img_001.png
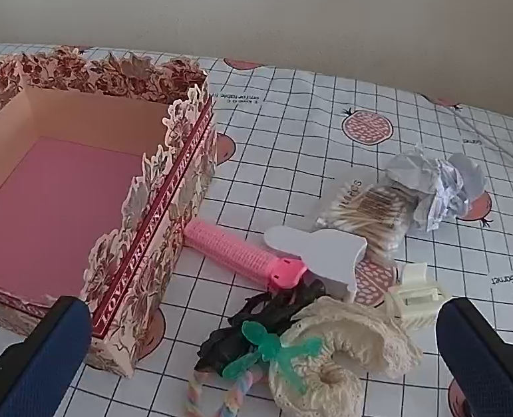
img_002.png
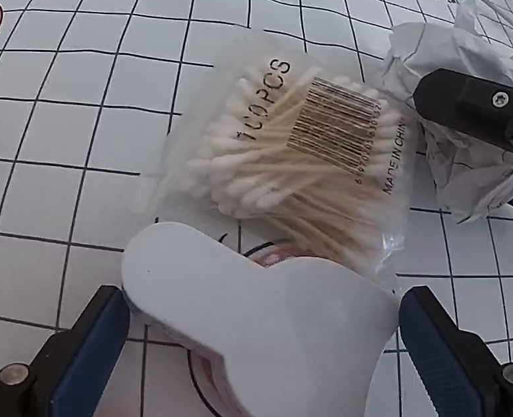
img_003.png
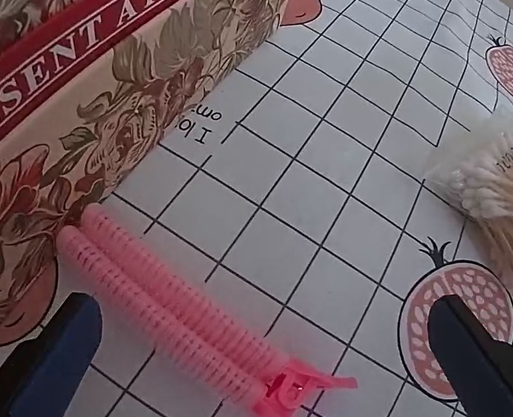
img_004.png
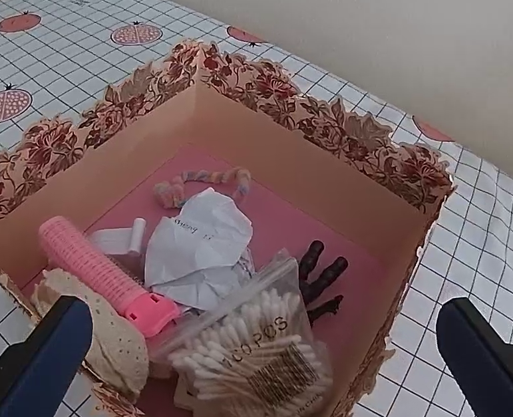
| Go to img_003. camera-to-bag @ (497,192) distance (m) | 0.158 |
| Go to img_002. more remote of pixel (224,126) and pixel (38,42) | pixel (38,42) |
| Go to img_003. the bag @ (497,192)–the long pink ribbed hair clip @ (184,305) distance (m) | 0.137 |
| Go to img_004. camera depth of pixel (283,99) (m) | 0.302 |
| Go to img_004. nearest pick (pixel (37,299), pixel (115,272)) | pixel (37,299) |
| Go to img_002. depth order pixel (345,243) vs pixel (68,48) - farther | pixel (68,48) |
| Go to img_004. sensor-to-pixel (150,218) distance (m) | 0.330 |
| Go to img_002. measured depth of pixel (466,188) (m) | 0.136 |
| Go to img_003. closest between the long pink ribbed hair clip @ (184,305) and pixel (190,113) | long pink ribbed hair clip @ (184,305) |
